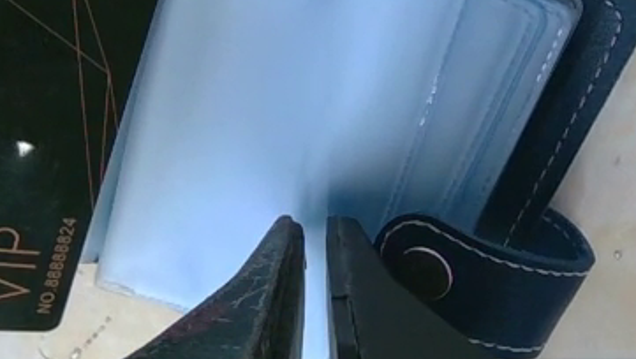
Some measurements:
Q: Am I right that the surface at 522,354 is closer to the camera than the surface at 22,321, or not? Return a boolean.
A: True
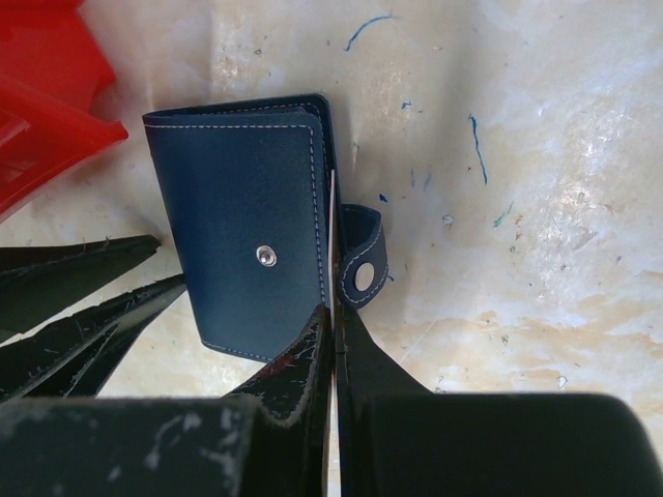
Q: Am I right that the surface at 405,299 is closer to the camera than the surface at 207,375, or not? Return a boolean.
A: True
